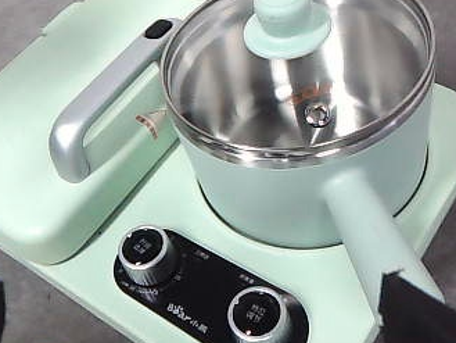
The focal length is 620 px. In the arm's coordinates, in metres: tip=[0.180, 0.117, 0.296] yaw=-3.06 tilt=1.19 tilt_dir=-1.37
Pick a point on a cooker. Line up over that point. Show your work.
Cooker: at (14, 149)
Spot straight below the gripper: below the image
Gap right in the image ≈ -0.177 m
Gap up in the image ≈ 0.251 m
Image right, in the arm's axes = (cos(yaw), sin(yaw)) = (cos(-3.06), sin(-3.06)) = (-0.997, -0.082)
Image up, in the arm's axes = (-sin(yaw), cos(yaw)) = (0.082, -0.997)
Move = gap right × image right + gap up × image up = -0.177 × (-0.997, -0.082) + 0.251 × (0.082, -0.997) = (0.197, -0.236) m
New position = tip + move = (0.180, 0.117) + (0.197, -0.236) = (0.377, -0.119) m
Length of the move = √(0.197² + (-0.236)²) = 0.307 m
Lined up to begin with (within 0.02 m)? 0.307 ≥ 0.02, so no
